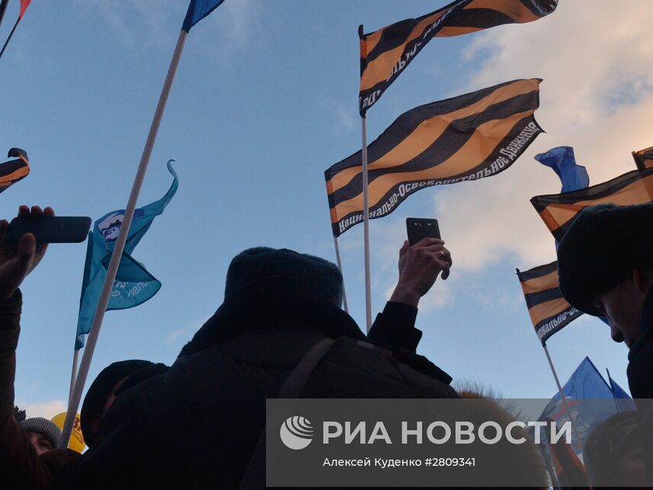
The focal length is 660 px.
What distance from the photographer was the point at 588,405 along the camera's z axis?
568 centimetres

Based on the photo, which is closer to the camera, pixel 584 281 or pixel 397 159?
pixel 584 281

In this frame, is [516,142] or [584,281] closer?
[584,281]

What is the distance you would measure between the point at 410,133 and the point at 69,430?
21.7 feet

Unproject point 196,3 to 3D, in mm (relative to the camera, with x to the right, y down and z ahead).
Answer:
(-900, -1678, 4431)

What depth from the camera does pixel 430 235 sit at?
8.94 feet

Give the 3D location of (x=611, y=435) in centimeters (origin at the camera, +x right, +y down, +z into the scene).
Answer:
(82, 55, 201)

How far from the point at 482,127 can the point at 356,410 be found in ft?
24.6

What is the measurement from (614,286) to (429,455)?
1.07 meters

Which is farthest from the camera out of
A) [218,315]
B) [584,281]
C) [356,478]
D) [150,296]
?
[150,296]

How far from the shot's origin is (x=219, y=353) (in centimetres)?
161

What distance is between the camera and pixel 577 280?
2.26m

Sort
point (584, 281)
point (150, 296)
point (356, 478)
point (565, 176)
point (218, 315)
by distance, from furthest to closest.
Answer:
point (565, 176), point (150, 296), point (584, 281), point (218, 315), point (356, 478)

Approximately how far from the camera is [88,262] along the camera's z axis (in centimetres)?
804

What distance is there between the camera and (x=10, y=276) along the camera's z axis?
6.72ft

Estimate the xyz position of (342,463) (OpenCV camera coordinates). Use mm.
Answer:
(32, 461, 1429)

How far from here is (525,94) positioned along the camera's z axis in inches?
331

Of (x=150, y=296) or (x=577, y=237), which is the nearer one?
(x=577, y=237)

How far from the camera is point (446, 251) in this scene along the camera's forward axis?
2.46 metres

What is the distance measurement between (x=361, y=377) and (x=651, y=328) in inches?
32.2

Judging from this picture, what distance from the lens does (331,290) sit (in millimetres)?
1822

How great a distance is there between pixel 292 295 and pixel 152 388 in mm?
422

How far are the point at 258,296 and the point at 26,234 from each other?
3.00 ft
